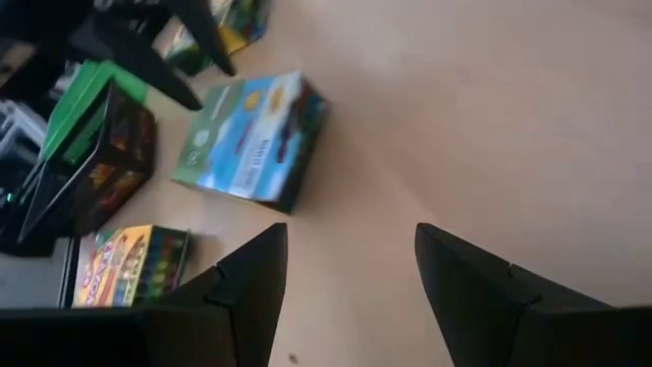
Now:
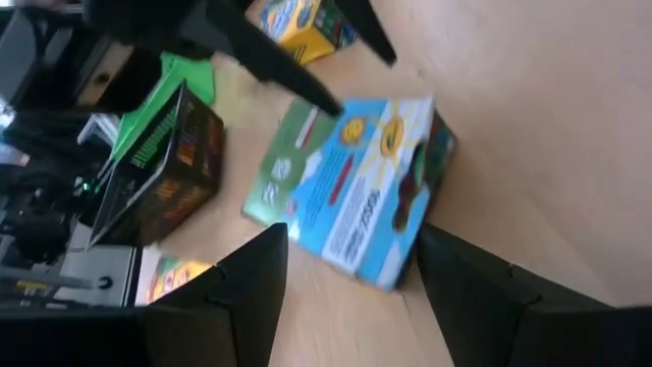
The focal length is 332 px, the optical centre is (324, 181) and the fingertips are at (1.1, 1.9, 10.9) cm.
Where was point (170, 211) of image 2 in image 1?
[106, 198]
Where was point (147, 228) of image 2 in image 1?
[83, 216]
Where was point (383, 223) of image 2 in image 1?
[270, 159]
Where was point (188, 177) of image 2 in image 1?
[122, 163]
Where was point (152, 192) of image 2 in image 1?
[86, 176]
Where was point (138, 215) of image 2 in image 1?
[73, 200]
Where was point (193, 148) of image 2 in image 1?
[125, 136]
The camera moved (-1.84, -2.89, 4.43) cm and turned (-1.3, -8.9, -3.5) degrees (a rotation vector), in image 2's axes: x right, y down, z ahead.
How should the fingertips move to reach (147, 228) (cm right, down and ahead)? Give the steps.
In image 1: (83, 216)
Lens distortion: small
Without the rotation = (83, 216) rotated by (1.3, 8.9, 3.5) degrees = (153, 194)
Disparity in y = 194 − 228 = -34 px
Pixels from centre = 194 − 181 = 13 px
Depth = (focal length × move down − pixels from centre × move ahead) / disparity = (332 × (-2.89) − 13 × 4.43) / (-34) = (-959.48 − 57.59) / (-34) = -1017.07 / (-34) = 29.9 cm
Right of the camera ≈ -16.1 cm
Down from the camera ≈ 4.3 cm
Offset = (right, down, depth) − fingertips = (-16.1, 4.3, 29.9) − (1.1, 1.9, 10.9) = (-17.2, 2.4, 19.0) cm
Between the fingers? no
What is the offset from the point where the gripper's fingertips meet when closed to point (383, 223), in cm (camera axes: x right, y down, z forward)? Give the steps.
In image 1: (270, 159)
Lens distortion: small
Without the rotation = (270, 159) rotated by (1.3, 8.9, 3.5) degrees = (324, 150)
Disparity in y = 150 − 223 = -73 px
Pixels from centre = 150 − 181 = -31 px
Depth = (focal length × move down − pixels from centre × move ahead) / disparity = (332 × (-2.89) − (-31) × 4.43) / (-73) = (-959.48 − (-137.33)) / (-73) = -822.15 / (-73) = 11.3 cm
Right of the camera = (x − centre x) × depth / focal length = (383 − 324) × 11.3 / 332 = 2.0 cm
Down from the camera = (y − centre y) × depth / focal length = (223 − 181) × 11.3 / 332 = 1.4 cm
Offset = (right, down, depth) − fingertips = (2.0, 1.4, 11.3) − (1.1, 1.9, 10.9) = (0.9, -0.5, 0.4) cm
Between the fingers? maybe
